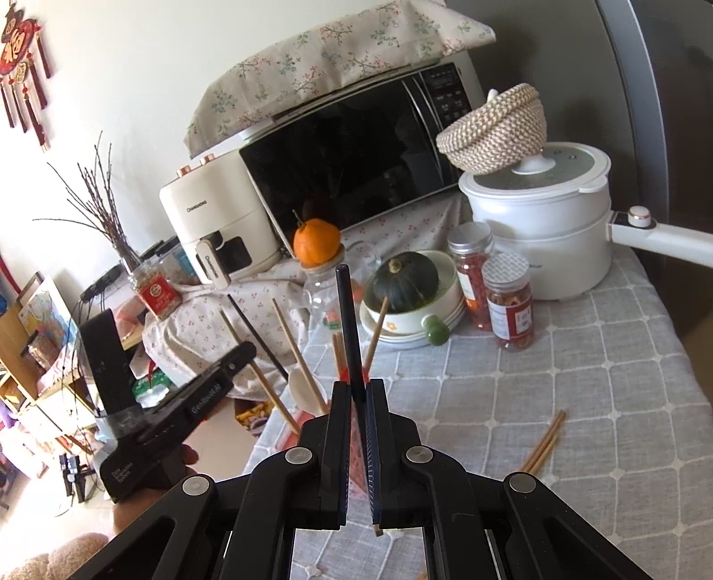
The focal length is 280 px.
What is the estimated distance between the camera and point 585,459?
0.788ft

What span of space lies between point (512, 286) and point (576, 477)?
22.0 centimetres

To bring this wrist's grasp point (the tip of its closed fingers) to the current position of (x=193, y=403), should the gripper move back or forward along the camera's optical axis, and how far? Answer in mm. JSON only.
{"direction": "forward", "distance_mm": 47}

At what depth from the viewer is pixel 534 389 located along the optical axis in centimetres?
33.7

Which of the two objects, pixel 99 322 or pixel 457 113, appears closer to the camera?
pixel 99 322

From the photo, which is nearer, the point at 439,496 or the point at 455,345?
the point at 439,496

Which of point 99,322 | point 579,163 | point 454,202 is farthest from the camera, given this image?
point 454,202

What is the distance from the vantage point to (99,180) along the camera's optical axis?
0.75 metres

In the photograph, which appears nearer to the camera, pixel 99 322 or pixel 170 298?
pixel 99 322

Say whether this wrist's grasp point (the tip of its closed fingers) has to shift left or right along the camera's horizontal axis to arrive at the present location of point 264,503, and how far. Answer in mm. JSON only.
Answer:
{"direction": "left", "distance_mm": 22}

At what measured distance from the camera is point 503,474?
10.86 inches

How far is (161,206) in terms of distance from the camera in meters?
0.86

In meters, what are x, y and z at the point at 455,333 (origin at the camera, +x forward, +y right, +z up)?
(0.467, 0.143, -0.049)

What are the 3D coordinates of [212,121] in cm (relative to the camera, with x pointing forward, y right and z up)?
(47.0, -25.5, 31.2)

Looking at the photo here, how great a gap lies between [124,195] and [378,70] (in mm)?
872

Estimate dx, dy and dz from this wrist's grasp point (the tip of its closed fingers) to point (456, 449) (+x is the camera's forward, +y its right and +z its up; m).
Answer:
(0.195, 0.108, -0.130)

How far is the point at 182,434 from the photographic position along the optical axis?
6.49 inches

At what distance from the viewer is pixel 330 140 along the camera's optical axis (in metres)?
0.56

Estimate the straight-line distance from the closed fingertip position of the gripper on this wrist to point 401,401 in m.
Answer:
0.30

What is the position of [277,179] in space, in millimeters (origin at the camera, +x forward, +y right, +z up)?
(582, -154, 230)

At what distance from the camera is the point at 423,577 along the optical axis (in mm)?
215

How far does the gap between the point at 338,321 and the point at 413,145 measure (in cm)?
36.7

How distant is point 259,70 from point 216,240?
1.235 feet

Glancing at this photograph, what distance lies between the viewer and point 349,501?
0.32 m

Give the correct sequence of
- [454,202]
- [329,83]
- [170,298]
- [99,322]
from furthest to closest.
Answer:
[170,298] > [454,202] > [329,83] > [99,322]

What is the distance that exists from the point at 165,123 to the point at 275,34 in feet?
1.33

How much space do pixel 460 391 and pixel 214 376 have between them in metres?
0.30
